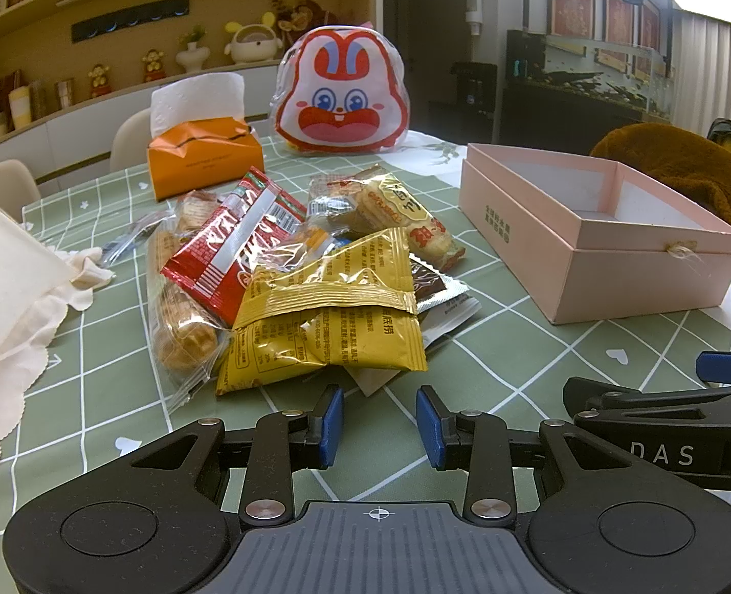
How far does the camera sit from the yellow packet located at (325, 320)? -> About 17 cm from the camera.
How far does the camera sit from the spot at pixel (453, 349)? -> About 20 cm from the camera.
How far does the camera sit from the spot at pixel (445, 233)? -> About 27 cm from the camera.
